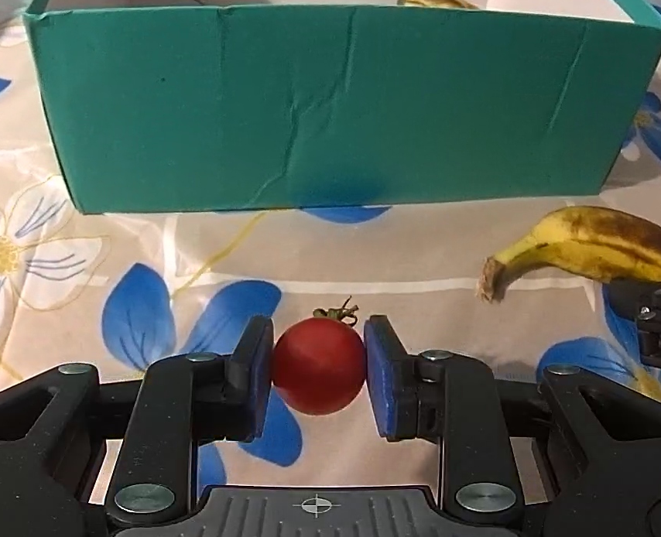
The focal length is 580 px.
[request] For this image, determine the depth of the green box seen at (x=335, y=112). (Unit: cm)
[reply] About 23.4 centimeters
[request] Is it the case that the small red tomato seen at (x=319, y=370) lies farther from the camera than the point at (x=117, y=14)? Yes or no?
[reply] No
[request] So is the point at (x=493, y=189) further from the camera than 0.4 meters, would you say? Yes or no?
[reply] No
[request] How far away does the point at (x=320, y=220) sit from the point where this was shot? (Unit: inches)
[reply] About 10.7 inches
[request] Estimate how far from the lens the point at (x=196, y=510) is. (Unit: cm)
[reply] About 6.4 centimeters
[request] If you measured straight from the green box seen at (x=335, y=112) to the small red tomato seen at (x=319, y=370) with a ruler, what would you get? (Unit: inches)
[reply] About 5.2 inches
